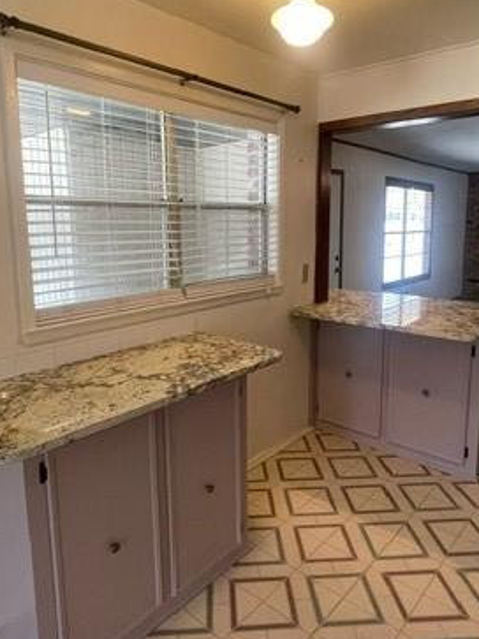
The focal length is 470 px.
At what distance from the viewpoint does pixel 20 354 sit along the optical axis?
171 cm

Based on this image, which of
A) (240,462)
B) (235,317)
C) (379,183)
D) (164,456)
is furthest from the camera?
(379,183)

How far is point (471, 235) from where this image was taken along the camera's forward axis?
837 cm

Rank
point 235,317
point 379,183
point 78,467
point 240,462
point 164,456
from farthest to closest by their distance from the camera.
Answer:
1. point 379,183
2. point 235,317
3. point 240,462
4. point 164,456
5. point 78,467

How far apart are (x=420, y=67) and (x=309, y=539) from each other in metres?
2.49

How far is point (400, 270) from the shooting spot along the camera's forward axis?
6505 mm

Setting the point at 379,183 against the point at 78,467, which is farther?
the point at 379,183

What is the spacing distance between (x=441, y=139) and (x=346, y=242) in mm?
1467

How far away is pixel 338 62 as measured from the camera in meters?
2.58

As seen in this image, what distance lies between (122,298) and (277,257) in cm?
107

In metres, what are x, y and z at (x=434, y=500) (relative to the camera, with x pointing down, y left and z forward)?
(0.94, -1.02, 2.50)

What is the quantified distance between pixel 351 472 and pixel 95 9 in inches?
103

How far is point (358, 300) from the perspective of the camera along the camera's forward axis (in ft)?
11.0

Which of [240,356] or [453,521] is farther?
[453,521]

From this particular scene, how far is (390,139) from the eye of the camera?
4779mm

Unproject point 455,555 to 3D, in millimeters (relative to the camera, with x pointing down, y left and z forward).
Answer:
(1021, -946, 2104)

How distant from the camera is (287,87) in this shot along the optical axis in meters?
2.63

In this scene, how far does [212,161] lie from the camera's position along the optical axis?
90.9 inches

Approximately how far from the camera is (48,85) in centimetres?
165

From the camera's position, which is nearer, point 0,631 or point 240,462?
point 0,631

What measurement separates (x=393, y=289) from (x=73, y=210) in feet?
17.4

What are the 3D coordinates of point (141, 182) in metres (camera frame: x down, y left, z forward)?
(-0.61, 0.43, 2.00)

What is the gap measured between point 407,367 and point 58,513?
82.6 inches
